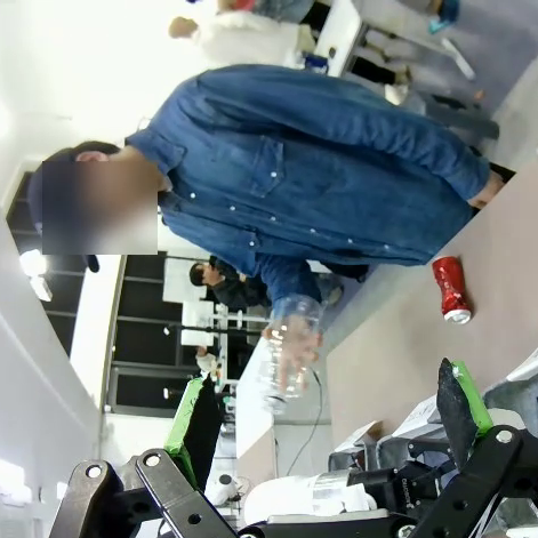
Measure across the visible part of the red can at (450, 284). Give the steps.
True size ≈ 13.0 cm
Edge pixels: (444, 257), (459, 323)
Size in the image = √((459 - 444)² + (323 - 257)²) = 68 px
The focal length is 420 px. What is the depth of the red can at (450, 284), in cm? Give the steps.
Depth = focal length · true size / size in the image = 420 · 13.0 / 68 = 80.3 cm
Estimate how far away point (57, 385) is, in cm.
322.4
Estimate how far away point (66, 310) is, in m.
4.780
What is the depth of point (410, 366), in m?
0.933
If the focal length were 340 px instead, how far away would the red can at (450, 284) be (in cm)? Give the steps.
Depth = focal length · true size / size in the image = 340 · 13.0 / 68 = 65.0 cm
